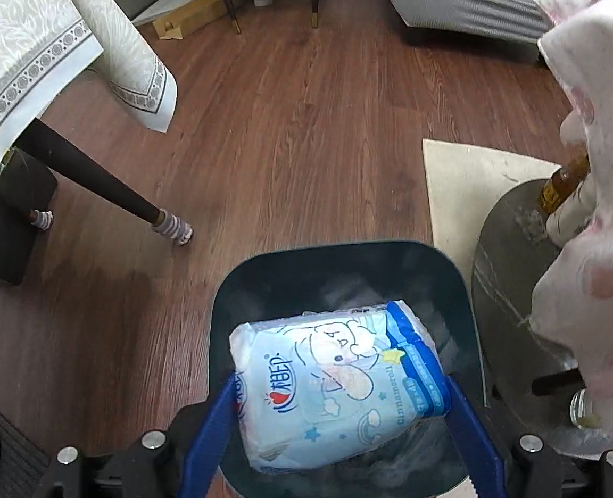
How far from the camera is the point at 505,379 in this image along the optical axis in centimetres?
34.5

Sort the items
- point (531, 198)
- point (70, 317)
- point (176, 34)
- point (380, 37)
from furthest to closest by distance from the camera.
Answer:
1. point (176, 34)
2. point (380, 37)
3. point (70, 317)
4. point (531, 198)

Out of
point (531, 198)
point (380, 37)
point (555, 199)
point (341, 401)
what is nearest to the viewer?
point (341, 401)

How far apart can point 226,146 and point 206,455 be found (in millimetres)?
765

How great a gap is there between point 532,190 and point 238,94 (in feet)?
2.53

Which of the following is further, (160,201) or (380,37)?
(380,37)

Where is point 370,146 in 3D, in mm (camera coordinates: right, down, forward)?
(138, -233, 703)

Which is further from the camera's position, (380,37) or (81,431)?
(380,37)

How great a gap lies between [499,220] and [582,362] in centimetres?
30.6

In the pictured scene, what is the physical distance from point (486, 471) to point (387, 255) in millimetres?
246

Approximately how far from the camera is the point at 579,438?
282 millimetres

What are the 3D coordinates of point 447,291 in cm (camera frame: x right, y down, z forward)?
(13.2, 3.8, 28.5)

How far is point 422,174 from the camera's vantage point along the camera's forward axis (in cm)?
65.5

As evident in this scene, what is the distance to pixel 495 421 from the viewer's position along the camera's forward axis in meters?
0.07

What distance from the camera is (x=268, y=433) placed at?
8.8 centimetres

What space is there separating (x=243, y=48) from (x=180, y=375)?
1045 mm

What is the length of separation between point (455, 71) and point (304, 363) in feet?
3.41

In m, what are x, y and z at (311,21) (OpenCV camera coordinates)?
(-0.009, -0.890, 1.046)

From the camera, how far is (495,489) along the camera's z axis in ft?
0.17

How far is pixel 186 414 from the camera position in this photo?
0.272 ft

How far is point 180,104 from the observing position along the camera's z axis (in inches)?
34.44

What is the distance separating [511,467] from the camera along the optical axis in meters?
0.05

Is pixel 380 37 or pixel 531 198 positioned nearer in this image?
pixel 531 198
